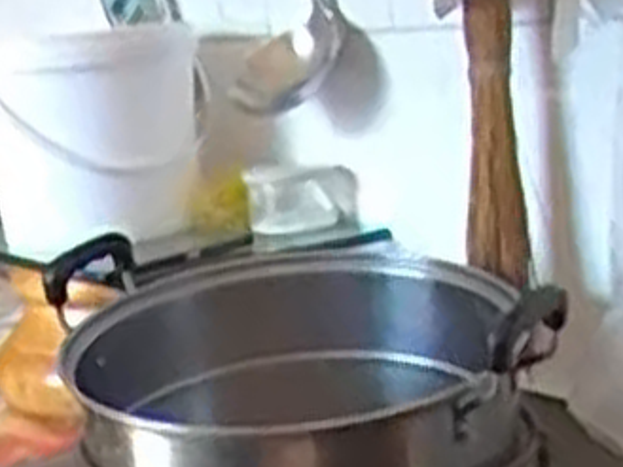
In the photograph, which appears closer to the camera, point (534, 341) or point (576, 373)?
point (534, 341)

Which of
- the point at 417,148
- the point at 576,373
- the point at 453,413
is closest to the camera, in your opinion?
the point at 453,413

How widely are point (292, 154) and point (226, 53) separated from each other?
142 mm

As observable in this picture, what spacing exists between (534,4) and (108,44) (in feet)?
1.66

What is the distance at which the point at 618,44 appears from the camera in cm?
94.7

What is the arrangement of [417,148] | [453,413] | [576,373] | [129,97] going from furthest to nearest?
1. [129,97]
2. [417,148]
3. [576,373]
4. [453,413]

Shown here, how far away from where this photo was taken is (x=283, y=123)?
1.48m

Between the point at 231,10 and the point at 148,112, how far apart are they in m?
0.15

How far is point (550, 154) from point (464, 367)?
19.2cm

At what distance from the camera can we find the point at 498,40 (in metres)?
1.11

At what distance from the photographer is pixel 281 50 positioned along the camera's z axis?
4.383 ft

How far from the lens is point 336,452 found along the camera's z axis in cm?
93.3

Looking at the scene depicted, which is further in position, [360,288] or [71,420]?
[71,420]

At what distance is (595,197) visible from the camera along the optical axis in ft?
3.41

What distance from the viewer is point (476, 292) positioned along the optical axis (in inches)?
41.23

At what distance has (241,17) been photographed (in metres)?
1.51

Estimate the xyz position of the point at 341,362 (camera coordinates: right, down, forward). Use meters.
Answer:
(0.022, 0.096, 1.099)

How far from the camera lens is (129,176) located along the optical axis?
1.42 m

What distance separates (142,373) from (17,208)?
40.9 cm

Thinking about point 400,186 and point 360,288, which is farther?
point 400,186

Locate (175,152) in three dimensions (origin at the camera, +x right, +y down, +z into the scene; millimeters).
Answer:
(-138, -82, 1475)

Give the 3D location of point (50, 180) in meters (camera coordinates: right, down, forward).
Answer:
(-0.255, -0.052, 1.419)

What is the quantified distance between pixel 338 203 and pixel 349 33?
0.556 ft
